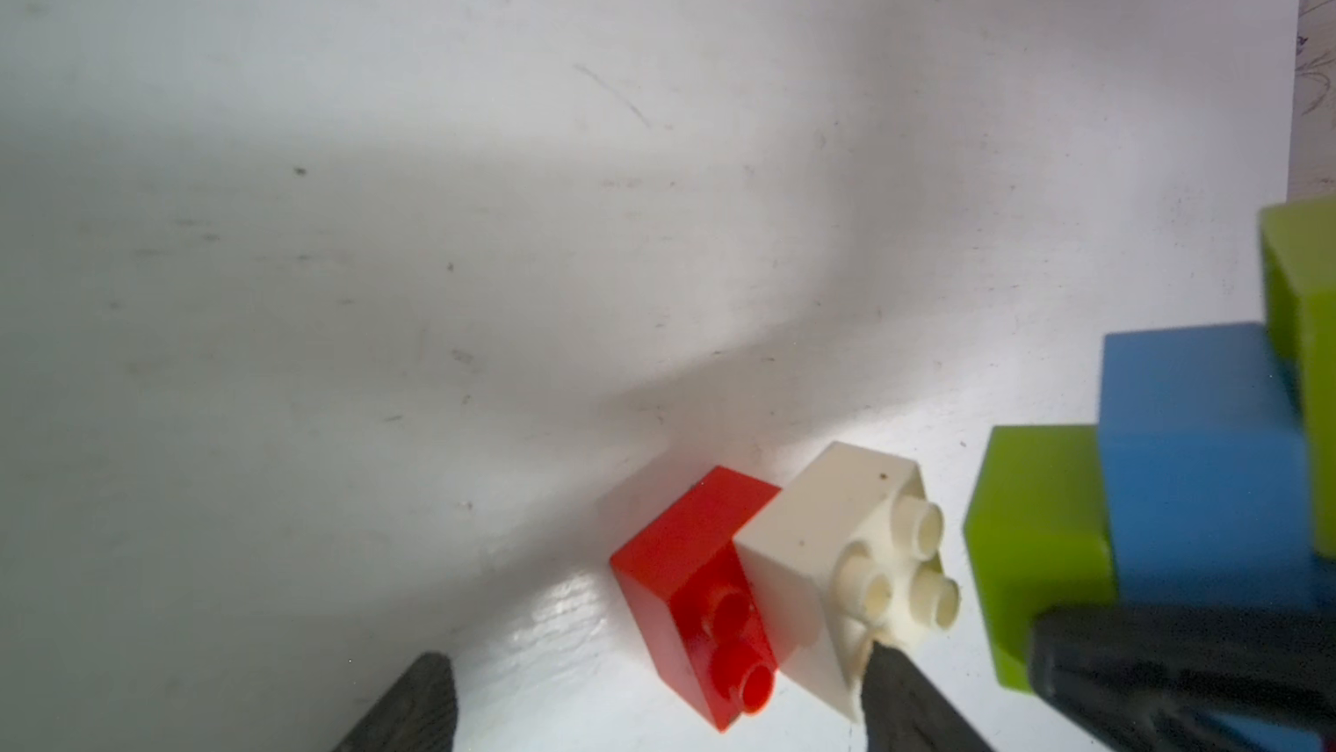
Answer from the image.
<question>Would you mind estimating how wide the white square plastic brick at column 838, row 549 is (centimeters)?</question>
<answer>roughly 3.7 cm</answer>
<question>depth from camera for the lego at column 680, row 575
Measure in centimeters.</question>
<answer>roughly 10.0 cm</answer>
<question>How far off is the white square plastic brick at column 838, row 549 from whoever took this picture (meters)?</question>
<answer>roughly 0.092 m</answer>
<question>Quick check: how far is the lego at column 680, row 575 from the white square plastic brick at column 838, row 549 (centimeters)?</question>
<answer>roughly 2.6 cm</answer>
